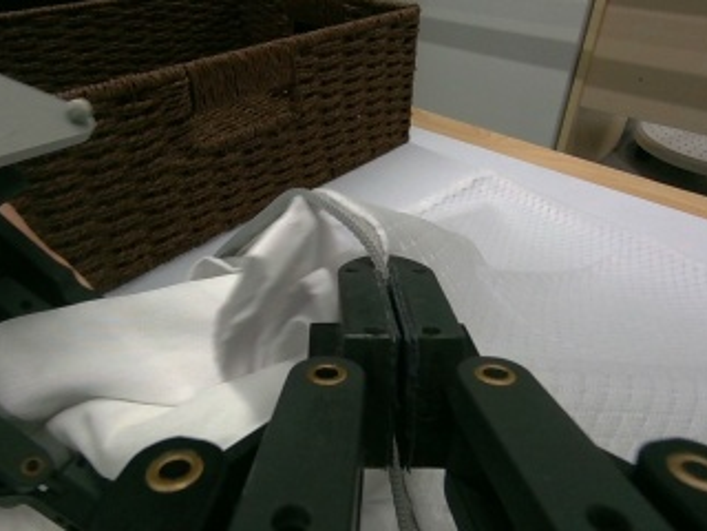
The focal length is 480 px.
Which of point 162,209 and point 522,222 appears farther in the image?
point 522,222

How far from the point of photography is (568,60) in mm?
1297

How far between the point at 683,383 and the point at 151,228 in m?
0.305

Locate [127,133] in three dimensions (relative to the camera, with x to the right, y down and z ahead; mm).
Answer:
(-127, -73, 264)

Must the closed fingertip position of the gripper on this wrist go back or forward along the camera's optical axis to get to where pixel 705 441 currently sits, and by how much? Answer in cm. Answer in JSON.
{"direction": "forward", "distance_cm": 10.1}

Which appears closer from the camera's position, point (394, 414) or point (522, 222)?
point (394, 414)

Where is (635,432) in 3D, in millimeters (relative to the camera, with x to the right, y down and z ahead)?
(125, 74, 216)

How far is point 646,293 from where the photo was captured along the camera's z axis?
0.291 metres

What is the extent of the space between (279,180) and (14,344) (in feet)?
0.811

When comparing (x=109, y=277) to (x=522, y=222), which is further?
(x=522, y=222)

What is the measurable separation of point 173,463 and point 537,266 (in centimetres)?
29.1

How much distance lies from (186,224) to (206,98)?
0.269 ft

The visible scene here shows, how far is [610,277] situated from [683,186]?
5.224ft

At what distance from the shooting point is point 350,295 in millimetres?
94

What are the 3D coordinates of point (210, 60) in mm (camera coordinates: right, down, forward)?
(-84, -121, 280)

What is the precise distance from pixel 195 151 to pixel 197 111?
0.082 feet

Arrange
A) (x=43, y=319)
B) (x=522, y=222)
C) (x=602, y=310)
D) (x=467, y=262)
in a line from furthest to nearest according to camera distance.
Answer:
(x=522, y=222)
(x=467, y=262)
(x=602, y=310)
(x=43, y=319)

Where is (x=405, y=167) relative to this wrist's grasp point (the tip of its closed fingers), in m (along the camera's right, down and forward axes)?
(0.040, -0.093, 0.312)

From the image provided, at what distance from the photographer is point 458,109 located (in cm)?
159.9

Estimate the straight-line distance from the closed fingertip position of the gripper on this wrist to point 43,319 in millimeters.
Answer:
101

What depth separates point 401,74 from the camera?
1.360ft

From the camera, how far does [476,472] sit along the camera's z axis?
0.066 metres

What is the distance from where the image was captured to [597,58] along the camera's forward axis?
1.269 m

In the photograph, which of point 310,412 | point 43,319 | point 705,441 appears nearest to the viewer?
point 310,412

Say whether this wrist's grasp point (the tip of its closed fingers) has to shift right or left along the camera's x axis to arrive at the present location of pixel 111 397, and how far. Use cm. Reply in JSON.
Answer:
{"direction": "left", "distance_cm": 7.3}

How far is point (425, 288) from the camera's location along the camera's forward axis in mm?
96

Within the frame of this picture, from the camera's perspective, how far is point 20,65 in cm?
41.8
